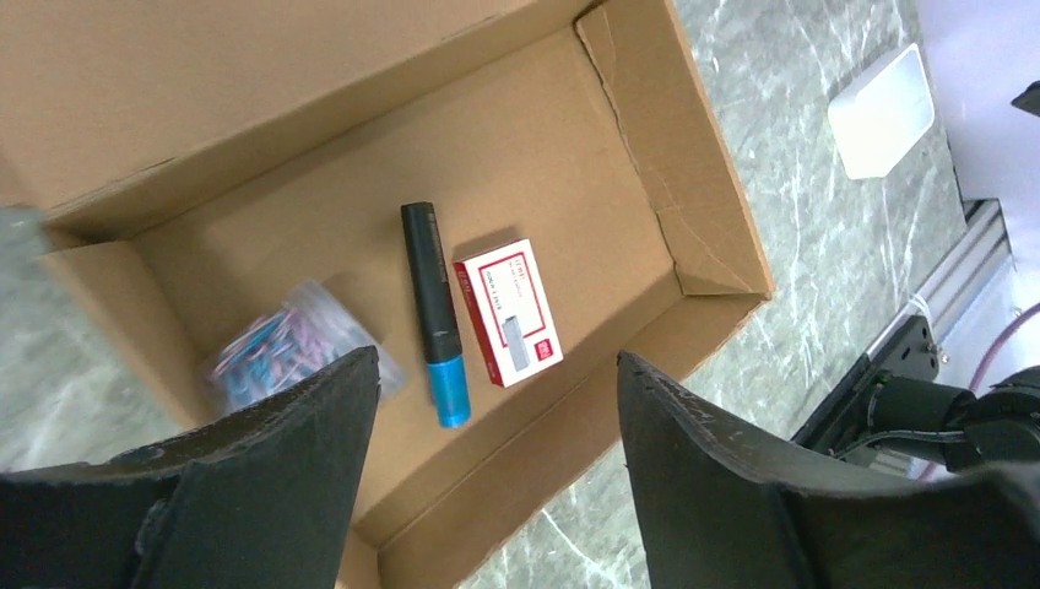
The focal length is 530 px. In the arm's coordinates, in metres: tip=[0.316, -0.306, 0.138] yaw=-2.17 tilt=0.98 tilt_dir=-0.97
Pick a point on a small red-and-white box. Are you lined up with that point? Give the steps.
Small red-and-white box: pixel (499, 279)
Spot straight below the gripper: (385, 332)
Gap right in the image ≈ 0.052 m
Gap up in the image ≈ 0.027 m
Image right, in the arm's axes = (cos(yaw), sin(yaw)) = (cos(-2.17), sin(-2.17)) = (-0.564, -0.826)
Image up, in the arm's axes = (-sin(yaw), cos(yaw)) = (0.826, -0.564)
Move = gap right × image right + gap up × image up = 0.052 × (-0.564, -0.826) + 0.027 × (0.826, -0.564) = (-0.007, -0.058) m
Goal = tip + move = (0.316, -0.306) + (-0.007, -0.058) = (0.309, -0.364) m
Length of the move = √((-0.007)² + (-0.058)²) = 0.058 m
Lined up (within 0.02 m)? 0.058 ≥ 0.02, so no
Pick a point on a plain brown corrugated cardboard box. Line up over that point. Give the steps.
Plain brown corrugated cardboard box: pixel (226, 134)
Spot straight below the gripper: (385, 332)
Gap right in the image ≈ -0.069 m
Gap up in the image ≈ 0.069 m
Image right, in the arm's axes = (cos(yaw), sin(yaw)) = (cos(-2.17), sin(-2.17)) = (-0.564, -0.826)
Image up, in the arm's axes = (-sin(yaw), cos(yaw)) = (0.826, -0.564)
Move = gap right × image right + gap up × image up = -0.069 × (-0.564, -0.826) + 0.069 × (0.826, -0.564) = (0.096, 0.018) m
Goal = tip + move = (0.316, -0.306) + (0.096, 0.018) = (0.412, -0.288) m
Length of the move = √(0.096² + 0.018²) = 0.098 m
Already lined up (within 0.02 m)? 0.098 ≥ 0.02, so no
